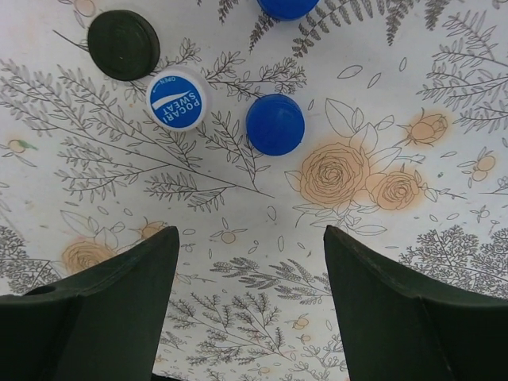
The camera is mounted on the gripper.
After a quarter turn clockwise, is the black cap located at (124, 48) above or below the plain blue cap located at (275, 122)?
above
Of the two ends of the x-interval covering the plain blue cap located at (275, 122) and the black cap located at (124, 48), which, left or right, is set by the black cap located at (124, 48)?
left
